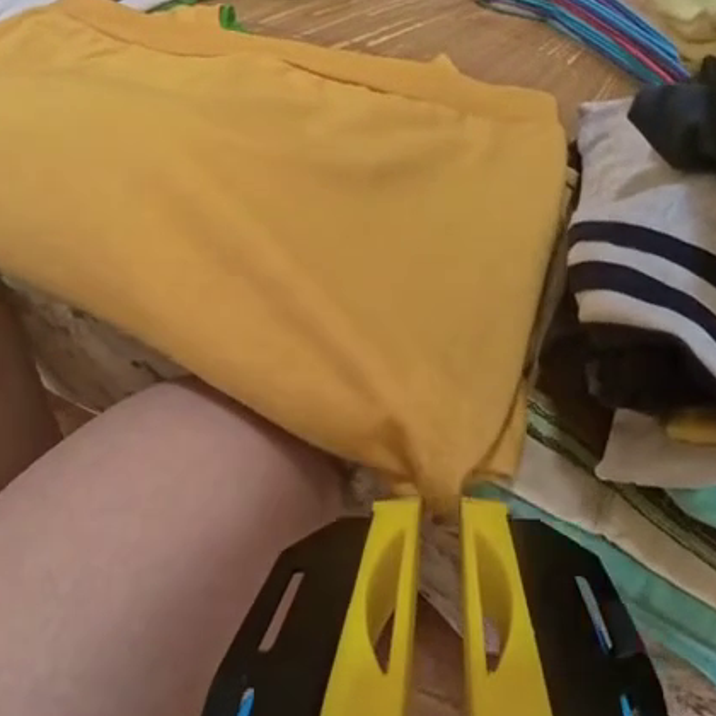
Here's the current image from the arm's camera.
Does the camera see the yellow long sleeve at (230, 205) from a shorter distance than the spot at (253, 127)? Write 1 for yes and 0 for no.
1
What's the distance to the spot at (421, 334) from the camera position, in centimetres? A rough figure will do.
Around 21 centimetres.
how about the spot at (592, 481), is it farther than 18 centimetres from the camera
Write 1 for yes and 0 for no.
1
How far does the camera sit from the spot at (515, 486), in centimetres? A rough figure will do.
Maybe 22 centimetres.
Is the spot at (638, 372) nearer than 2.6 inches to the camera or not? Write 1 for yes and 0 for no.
0
